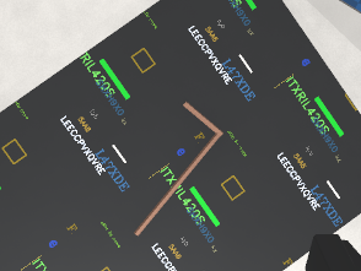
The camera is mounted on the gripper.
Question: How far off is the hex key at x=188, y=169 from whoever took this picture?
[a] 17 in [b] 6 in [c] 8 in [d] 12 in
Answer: d

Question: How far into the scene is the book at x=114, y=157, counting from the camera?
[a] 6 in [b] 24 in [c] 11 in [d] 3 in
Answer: c

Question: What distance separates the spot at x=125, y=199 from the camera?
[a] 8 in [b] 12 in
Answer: b

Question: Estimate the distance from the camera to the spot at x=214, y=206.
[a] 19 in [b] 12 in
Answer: b

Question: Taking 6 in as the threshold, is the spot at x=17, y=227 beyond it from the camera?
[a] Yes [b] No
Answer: a

